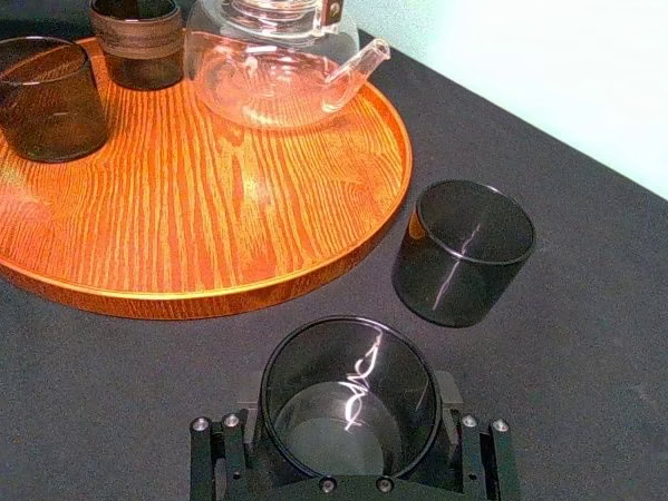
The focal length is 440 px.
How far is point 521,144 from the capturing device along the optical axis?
1.324ft

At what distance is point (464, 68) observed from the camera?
47.1 cm

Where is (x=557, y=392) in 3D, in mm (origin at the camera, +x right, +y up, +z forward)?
(119, -76, 233)

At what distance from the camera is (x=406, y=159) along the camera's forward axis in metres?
0.34

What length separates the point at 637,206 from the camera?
1.175 feet

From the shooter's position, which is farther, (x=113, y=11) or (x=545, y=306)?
(x=113, y=11)

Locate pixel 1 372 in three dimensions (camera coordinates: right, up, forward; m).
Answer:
(-0.157, -0.058, 0.204)

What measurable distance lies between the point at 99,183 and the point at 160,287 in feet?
0.34

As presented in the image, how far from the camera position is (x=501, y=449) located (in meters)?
0.14

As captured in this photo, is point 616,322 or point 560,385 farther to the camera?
point 616,322

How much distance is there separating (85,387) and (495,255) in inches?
9.15

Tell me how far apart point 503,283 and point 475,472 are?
113 millimetres

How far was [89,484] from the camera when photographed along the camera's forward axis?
177 millimetres

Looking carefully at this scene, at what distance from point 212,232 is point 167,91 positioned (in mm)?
180

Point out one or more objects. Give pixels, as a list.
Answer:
- glass (349,395)

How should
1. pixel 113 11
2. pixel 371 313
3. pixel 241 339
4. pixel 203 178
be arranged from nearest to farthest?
pixel 241 339 → pixel 371 313 → pixel 203 178 → pixel 113 11

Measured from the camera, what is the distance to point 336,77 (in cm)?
32.7

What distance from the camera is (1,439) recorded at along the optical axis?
0.18 meters
